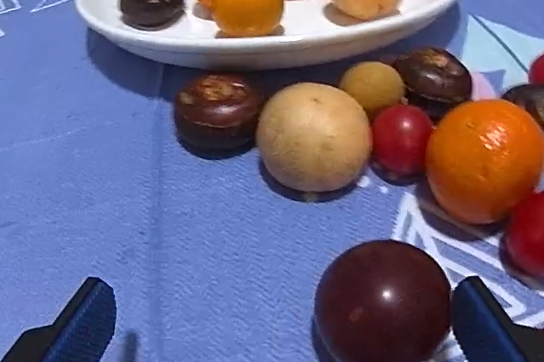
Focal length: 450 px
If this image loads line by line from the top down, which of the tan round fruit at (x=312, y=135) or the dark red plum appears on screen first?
the tan round fruit
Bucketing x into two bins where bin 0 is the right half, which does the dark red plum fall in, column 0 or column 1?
column 0
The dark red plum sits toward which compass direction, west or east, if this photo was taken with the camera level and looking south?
west
